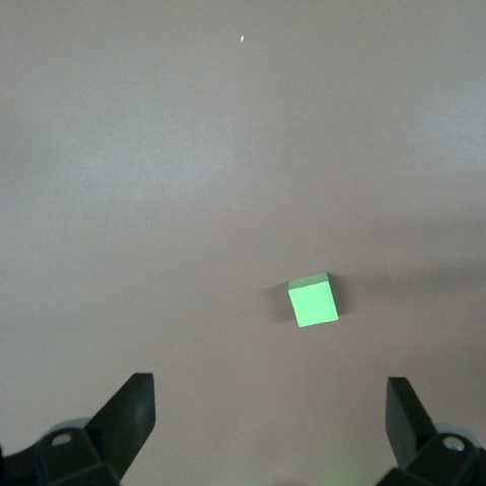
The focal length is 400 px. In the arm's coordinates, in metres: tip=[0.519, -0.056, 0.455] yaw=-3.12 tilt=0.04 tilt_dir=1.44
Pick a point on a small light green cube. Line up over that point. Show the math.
Small light green cube: pixel (311, 298)
Where the gripper would land: (291, 252)
Offset right in the picture ≈ 0.029 m
Offset up in the picture ≈ -0.060 m
Picture right, in the arm's axes = (cos(yaw), sin(yaw)) = (cos(-3.12), sin(-3.12)) = (-1.000, -0.022)
Picture up, in the arm's axes = (-sin(yaw), cos(yaw)) = (0.022, -1.000)
Move = offset right · picture right + offset up · picture up = 0.029 · (-1.000, -0.022) + (-0.060) · (0.022, -1.000) = (-0.030, 0.059) m
Goal = tip + move = (0.519, -0.056) + (-0.030, 0.059) = (0.489, 0.003) m
Length of the move = √((-0.030)² + 0.059²) = 0.066 m
Lined up before moving (within 0.02 m)? 0.066 ≥ 0.02, so no
